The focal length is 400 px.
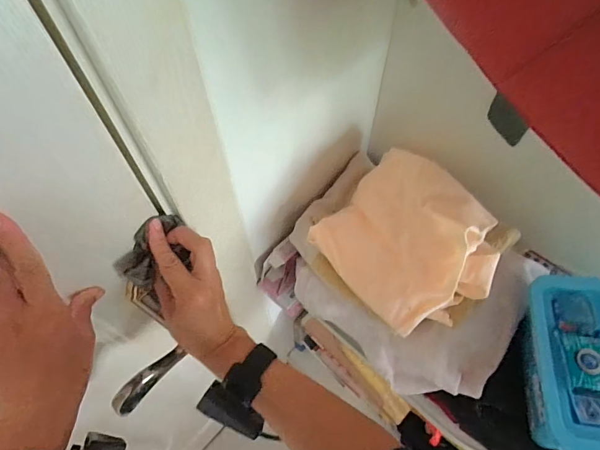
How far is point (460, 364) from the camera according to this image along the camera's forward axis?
1.611 feet

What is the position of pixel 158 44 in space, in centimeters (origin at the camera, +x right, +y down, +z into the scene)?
(-9.1, -11.6, 25.4)

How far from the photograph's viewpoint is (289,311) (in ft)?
2.09

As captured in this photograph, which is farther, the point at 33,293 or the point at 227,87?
the point at 227,87

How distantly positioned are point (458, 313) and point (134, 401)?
0.38 metres

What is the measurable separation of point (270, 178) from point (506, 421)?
42.4 cm

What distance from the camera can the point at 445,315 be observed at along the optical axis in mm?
451

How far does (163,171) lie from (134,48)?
0.352ft

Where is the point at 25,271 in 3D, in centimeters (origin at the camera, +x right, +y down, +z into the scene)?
(-18.8, 3.2, 27.1)

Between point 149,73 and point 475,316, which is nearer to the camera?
point 149,73

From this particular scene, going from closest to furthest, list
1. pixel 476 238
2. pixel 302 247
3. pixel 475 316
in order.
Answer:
pixel 476 238
pixel 475 316
pixel 302 247

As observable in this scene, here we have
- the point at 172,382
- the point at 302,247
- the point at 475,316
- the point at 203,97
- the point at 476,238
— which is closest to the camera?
the point at 203,97

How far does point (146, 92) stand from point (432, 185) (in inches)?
13.24

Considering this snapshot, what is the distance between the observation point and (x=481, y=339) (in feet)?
1.62

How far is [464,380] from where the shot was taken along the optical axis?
0.49 metres

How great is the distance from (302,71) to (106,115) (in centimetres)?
20.6

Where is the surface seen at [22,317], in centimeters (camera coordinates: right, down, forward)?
(-19.4, 6.5, 27.6)

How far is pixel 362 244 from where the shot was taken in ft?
1.65

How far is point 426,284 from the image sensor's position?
0.44 metres

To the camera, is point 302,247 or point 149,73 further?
point 302,247

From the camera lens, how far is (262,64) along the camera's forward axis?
0.35m

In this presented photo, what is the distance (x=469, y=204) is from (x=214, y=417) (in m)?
0.37

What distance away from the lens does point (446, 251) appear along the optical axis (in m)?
0.44
